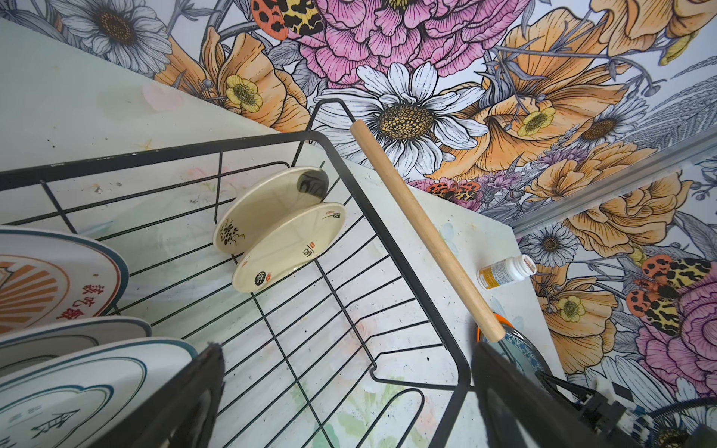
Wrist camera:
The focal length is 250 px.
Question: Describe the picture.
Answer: A black wire rack holds several decorated plates and two small cream dishes, with a wooden stick, a small white-capped bottle and a colorful floral backdrop nearby.

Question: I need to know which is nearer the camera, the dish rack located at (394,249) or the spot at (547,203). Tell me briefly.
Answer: Looks like the dish rack located at (394,249).

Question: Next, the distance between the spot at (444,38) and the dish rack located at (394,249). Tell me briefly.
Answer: About 29.6cm apart.

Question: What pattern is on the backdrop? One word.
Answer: Floral

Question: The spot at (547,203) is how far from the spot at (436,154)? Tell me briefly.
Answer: Approximately 42.7cm.

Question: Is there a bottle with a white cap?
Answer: Yes, a small one at the right.

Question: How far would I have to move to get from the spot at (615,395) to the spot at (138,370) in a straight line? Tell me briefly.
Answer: The distance is about 66.1cm.

